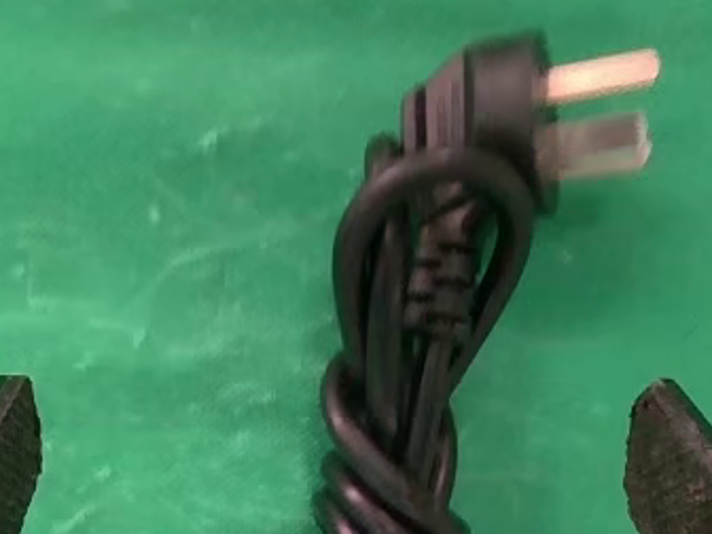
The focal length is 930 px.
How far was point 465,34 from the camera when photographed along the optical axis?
0.215m

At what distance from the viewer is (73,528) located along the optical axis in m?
0.217

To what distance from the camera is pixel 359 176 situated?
0.708ft

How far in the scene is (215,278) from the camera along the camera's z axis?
0.708 feet

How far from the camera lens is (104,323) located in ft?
0.706

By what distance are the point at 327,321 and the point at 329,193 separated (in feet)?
0.097

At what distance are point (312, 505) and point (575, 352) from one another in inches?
2.82

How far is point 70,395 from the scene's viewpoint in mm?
216

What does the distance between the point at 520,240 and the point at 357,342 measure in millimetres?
38

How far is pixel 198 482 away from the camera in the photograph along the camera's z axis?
0.715 feet

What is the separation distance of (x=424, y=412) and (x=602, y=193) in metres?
0.068

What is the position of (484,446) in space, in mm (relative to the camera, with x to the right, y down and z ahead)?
(30, 43, 220)

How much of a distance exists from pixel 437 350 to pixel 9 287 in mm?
102

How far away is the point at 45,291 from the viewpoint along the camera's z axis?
21.4 cm

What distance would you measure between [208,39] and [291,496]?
4.28 inches

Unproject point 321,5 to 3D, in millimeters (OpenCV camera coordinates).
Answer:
(-8, -58, 214)

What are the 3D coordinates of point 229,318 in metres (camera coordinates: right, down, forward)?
(-0.030, 0.012, 0.216)

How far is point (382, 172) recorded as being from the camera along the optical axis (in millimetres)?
180
